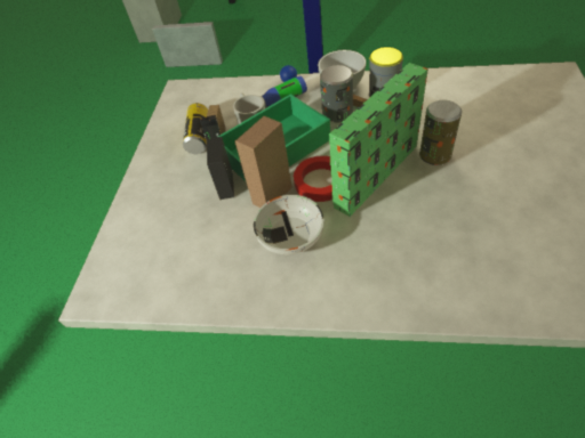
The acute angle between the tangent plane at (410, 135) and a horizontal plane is 90°.
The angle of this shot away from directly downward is 39°.
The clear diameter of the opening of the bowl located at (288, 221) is 0.12 metres.
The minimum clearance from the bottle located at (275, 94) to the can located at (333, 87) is 0.07 metres.
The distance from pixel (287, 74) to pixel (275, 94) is 0.09 metres.
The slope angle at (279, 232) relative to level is 0°.
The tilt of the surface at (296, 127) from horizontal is 0°.
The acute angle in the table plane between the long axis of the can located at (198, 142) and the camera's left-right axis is 86°.
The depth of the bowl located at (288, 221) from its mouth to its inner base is 0.04 metres.
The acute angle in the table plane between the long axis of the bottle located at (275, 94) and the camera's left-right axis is 30°.
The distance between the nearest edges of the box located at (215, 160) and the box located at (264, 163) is 0.05 metres.
